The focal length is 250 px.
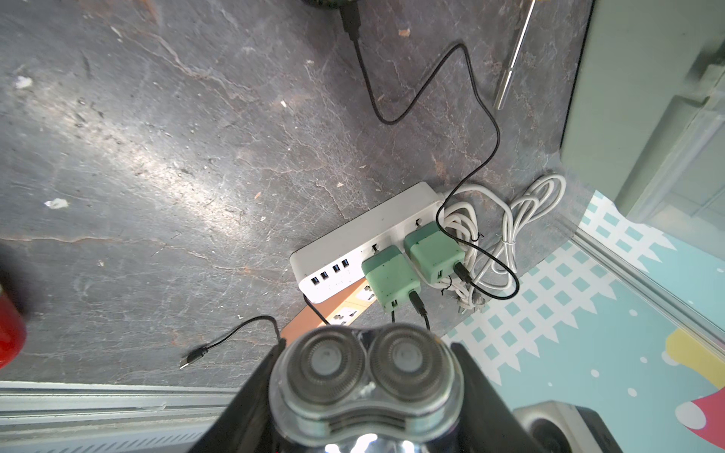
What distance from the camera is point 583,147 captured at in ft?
1.010

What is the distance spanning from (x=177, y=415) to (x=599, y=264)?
3.212 ft

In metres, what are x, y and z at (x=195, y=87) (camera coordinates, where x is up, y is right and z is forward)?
(0.066, -0.089, 0.133)

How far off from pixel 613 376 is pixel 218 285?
33.39 inches

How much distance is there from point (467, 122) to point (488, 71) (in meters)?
0.041

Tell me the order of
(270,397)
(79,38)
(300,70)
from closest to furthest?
(270,397)
(79,38)
(300,70)

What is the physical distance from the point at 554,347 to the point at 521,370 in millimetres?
104

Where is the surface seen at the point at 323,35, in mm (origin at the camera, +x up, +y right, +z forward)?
(99, -24, 145)

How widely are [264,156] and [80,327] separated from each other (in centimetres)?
18.2

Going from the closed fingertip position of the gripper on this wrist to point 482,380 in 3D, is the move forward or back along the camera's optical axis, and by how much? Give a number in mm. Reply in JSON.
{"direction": "back", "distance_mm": 21}

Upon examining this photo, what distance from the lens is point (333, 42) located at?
0.490ft

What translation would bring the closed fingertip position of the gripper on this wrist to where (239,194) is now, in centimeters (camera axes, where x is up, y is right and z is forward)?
(6.8, -9.0, 8.4)

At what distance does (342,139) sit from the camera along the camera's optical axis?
0.625 feet

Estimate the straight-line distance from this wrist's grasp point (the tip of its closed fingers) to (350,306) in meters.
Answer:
0.202

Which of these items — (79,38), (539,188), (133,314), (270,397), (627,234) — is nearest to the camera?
(270,397)

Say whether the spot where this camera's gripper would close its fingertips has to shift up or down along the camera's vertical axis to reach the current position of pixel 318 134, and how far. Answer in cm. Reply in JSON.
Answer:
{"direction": "up", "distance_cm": 10.8}

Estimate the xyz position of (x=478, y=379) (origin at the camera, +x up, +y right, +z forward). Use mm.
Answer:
(-44, 33, 74)

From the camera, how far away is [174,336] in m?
0.234

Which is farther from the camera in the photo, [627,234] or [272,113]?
[627,234]

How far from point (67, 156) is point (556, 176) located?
513 millimetres

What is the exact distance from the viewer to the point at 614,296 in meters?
0.660

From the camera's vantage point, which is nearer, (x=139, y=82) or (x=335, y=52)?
(x=139, y=82)

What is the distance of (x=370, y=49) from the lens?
161mm

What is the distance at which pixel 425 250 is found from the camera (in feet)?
0.781

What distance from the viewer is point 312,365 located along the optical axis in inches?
2.74

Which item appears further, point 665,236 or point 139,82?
point 665,236

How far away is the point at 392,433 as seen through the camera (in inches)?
2.50
